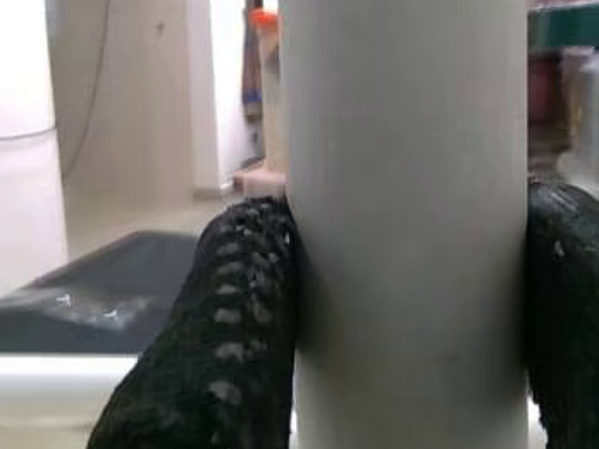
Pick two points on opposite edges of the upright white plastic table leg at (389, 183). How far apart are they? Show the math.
Physical size ≈ 3.0 cm
Opposite edges: (290, 185), (526, 182)
Size in the image = √((526 - 290)² + (185 - 182)²) = 236 px
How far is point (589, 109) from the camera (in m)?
0.630
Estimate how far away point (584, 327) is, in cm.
7.1
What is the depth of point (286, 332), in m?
0.078
